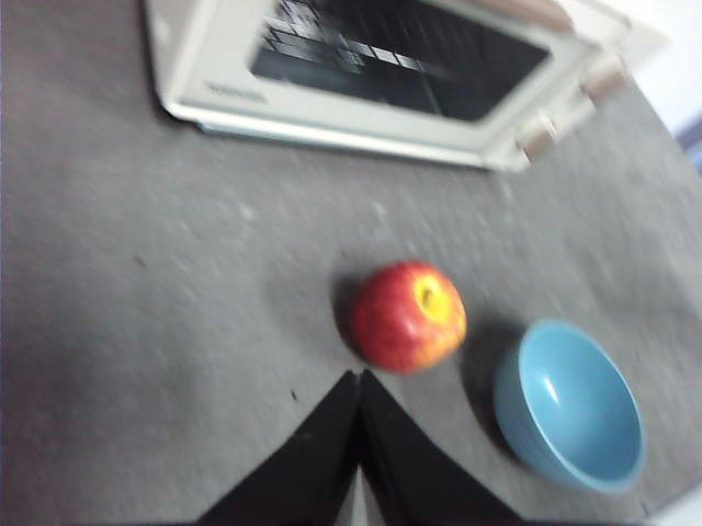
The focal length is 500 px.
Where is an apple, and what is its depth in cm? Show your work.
Location: (408, 316)
Endpoints: (351, 335), (461, 299)
Size in the image = √((461 − 351)² + (335 − 299)²) = 116 px
Physical size ≈ 7.8 cm
Distance = focal length × physical size ÷ size in the image = 500 × 7.8 ÷ 116 = 33.6 cm
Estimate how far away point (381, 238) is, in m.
0.423
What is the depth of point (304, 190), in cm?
40.7
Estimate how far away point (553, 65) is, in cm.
40.4
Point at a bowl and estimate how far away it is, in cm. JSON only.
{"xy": [570, 407], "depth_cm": 41.5}
